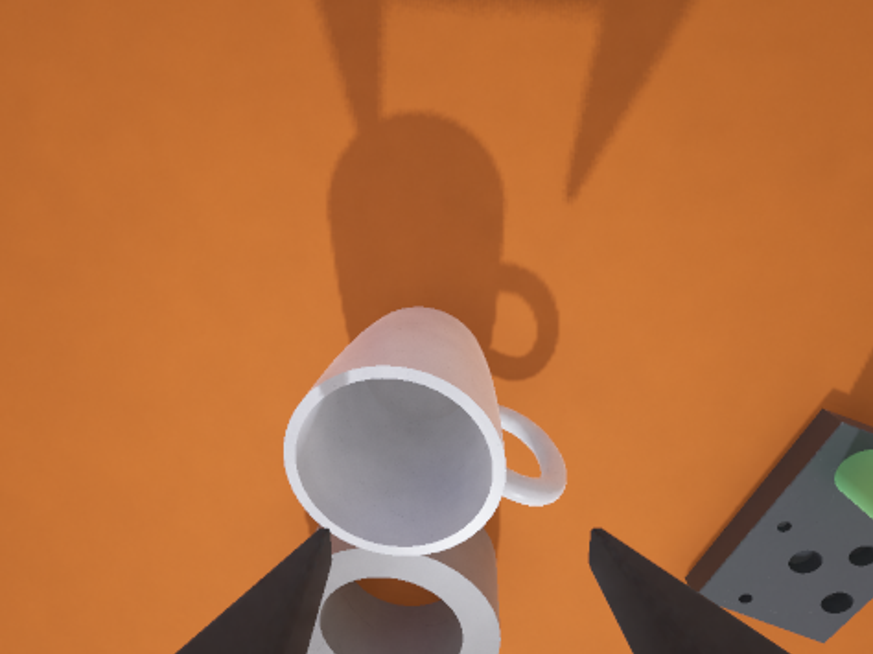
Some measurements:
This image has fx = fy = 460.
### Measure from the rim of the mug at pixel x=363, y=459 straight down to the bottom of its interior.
8 cm.

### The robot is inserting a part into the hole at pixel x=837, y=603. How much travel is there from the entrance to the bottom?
1 cm.

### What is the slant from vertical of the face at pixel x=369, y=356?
0°.

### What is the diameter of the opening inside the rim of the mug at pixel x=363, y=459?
7 cm.

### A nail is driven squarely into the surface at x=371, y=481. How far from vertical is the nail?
88°.

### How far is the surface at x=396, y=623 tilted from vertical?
0°.

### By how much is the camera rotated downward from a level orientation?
72°.

